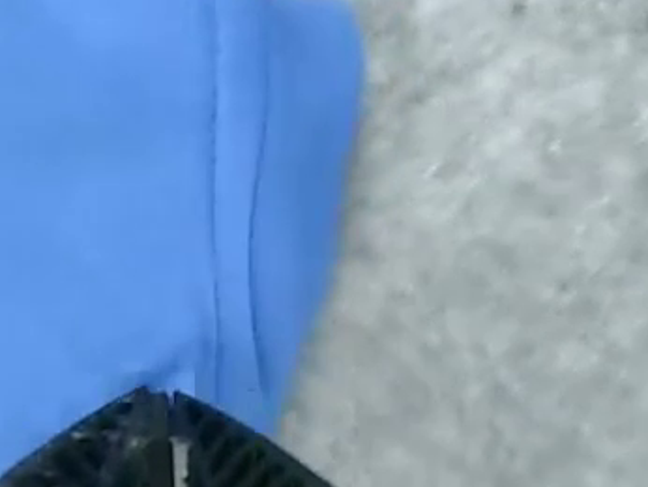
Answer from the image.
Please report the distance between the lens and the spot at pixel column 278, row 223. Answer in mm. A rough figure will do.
144
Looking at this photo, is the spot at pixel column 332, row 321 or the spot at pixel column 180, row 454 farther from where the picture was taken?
spot at pixel column 332, row 321
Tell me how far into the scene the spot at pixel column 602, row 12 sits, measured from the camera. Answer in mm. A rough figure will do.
156
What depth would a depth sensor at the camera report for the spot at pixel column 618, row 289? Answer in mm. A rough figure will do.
168
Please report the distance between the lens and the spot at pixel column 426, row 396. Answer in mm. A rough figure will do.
164
